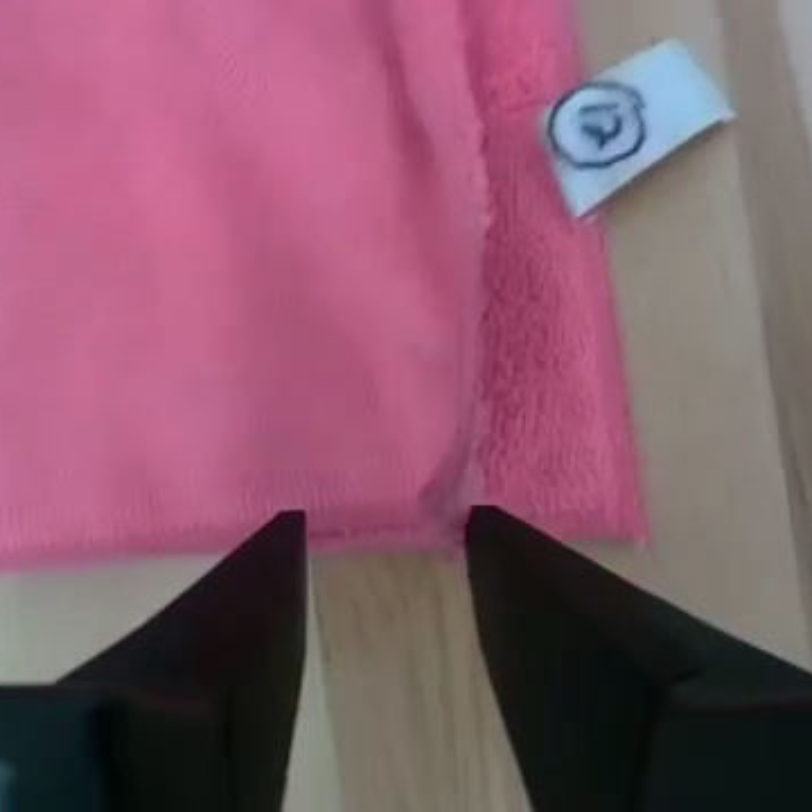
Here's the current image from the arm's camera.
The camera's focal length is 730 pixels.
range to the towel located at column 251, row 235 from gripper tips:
3 inches.
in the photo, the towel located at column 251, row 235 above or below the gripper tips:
Above.
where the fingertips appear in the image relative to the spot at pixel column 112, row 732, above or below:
Above.
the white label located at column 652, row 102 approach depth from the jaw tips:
2 inches.
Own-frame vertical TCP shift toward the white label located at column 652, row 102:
Up.
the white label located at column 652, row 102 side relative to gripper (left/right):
Right.
